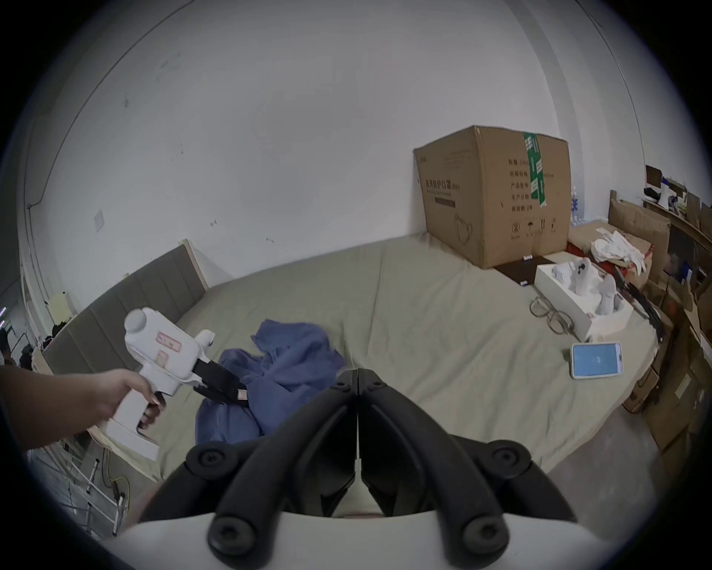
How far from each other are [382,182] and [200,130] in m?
1.19

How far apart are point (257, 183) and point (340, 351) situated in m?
1.04

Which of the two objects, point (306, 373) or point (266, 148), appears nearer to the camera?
point (306, 373)

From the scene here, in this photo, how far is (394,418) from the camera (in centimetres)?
6.6

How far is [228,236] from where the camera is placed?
3.714 ft

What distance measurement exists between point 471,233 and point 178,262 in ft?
5.08

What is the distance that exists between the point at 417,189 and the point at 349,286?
74.7cm

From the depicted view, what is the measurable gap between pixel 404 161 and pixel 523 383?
3.760 feet

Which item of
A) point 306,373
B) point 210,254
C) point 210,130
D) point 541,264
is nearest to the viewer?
point 306,373

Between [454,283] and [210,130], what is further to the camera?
[210,130]

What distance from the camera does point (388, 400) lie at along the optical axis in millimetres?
77

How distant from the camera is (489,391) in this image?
0.969ft

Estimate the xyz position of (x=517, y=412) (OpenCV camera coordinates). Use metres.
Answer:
(0.269, 0.211, 0.238)

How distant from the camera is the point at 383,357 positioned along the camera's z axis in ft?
1.43

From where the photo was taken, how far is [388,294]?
0.66 m

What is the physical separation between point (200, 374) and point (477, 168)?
0.85 meters

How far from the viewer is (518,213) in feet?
1.89

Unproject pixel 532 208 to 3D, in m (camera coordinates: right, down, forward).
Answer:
(0.654, -0.283, 0.565)

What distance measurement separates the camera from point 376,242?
1191 millimetres

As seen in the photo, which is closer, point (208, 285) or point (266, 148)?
point (266, 148)

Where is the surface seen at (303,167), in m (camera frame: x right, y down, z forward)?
(-0.283, -0.640, 1.006)

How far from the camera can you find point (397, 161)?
1.02 m

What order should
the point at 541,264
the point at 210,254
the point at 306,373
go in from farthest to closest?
the point at 210,254 → the point at 541,264 → the point at 306,373
